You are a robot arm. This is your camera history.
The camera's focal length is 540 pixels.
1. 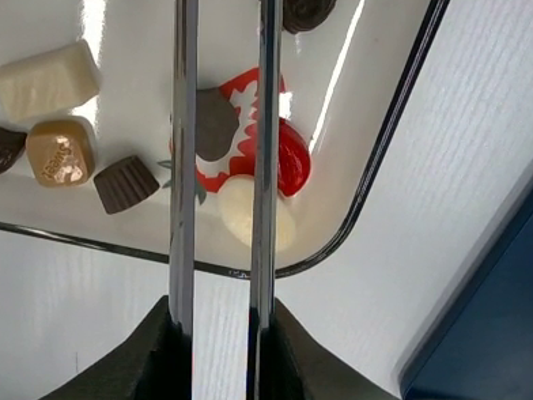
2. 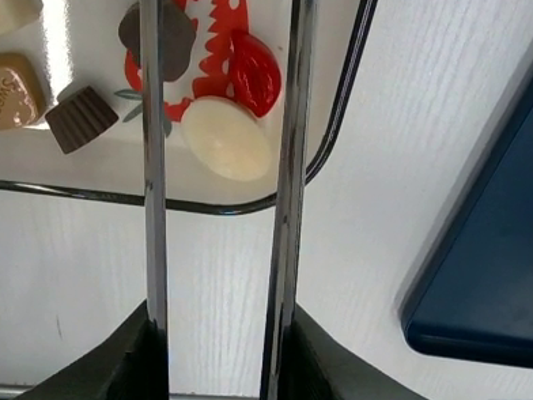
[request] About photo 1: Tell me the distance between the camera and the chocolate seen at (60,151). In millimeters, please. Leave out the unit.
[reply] 219
